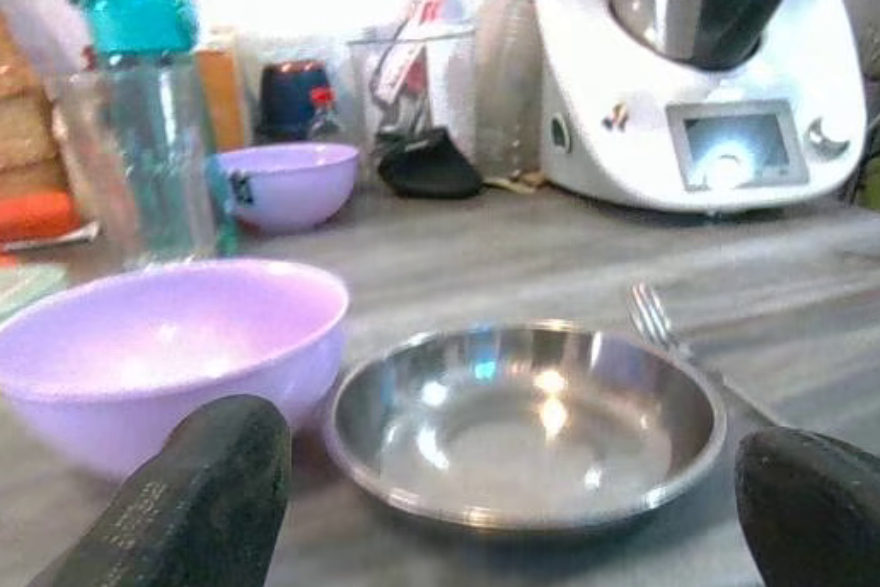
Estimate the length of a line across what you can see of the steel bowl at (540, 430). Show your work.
Actual size ≈ 14.9 cm
Edges: (324, 430), (725, 430)
Size in pixels = 725 − 324 = 401 px
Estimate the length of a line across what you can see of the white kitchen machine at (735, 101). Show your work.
Actual size ≈ 29.0 cm
Edges: (543, 101), (863, 101)
Size in pixels = 863 − 543 = 320 px
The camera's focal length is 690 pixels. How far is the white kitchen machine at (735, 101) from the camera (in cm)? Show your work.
Depth = focal length × actual size / size in pixels = 690 × 29.0 / 320 = 62.5 cm
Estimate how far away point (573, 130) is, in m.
0.598
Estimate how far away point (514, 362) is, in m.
0.329
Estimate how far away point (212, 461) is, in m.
0.077
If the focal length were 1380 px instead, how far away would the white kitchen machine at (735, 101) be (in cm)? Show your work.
Depth = focal length × actual size / size in pixels = 1380 × 29.0 / 320 = 125.1 cm
